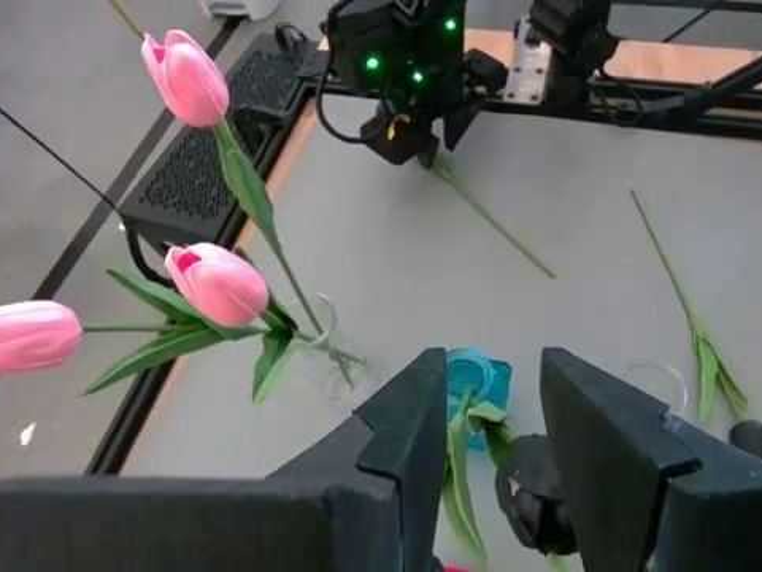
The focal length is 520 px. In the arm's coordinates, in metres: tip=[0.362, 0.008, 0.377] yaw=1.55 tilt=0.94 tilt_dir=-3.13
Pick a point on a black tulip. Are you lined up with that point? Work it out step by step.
Black tulip: at (531, 496)
Where the gripper would land if lowered straight down: (481, 570)
Offset right in the picture ≈ 0.013 m
Offset up in the picture ≈ -0.009 m (measured parallel to the ground, though from here the point appears above the landing spot)
Picture right, in the arm's axes = (cos(yaw), sin(yaw)) = (cos(1.55), sin(1.55)) = (0.021, 1.000)
Picture up, in the arm's axes = (-sin(yaw), cos(yaw)) = (-1.000, 0.021)
Move = offset right × picture right + offset up × picture up = 0.013 × (0.021, 1.000) + (-0.009) × (-1.000, 0.021) = (0.009, 0.013) m
New position = tip + move = (0.362, 0.008) + (0.009, 0.013) = (0.371, 0.021) m
Distance to move = √(0.009² + 0.013²) = 0.016 m
Lined up (within 0.02 m)? 0.016 < 0.02, so yes
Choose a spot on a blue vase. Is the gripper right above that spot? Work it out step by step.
Blue vase: at (470, 378)
Where the gripper would land if lowered straight down: (481, 570)
Offset right in the picture ≈ -0.004 m
Offset up in the picture ≈ 0.115 m
Picture right, in the arm's axes = (cos(yaw), sin(yaw)) = (cos(1.55), sin(1.55)) = (0.021, 1.000)
Picture up, in the arm's axes = (-sin(yaw), cos(yaw)) = (-1.000, 0.021)
Move = offset right × picture right + offset up × picture up = -0.004 × (0.021, 1.000) + 0.115 × (-1.000, 0.021) = (-0.115, -0.002) m
New position = tip + move = (0.362, 0.008) + (-0.115, -0.002) = (0.247, 0.006) m
Distance to move = √((-0.115)² + (-0.002)²) = 0.115 m
Lined up (within 0.02 m)? 0.115 ≥ 0.02, so no
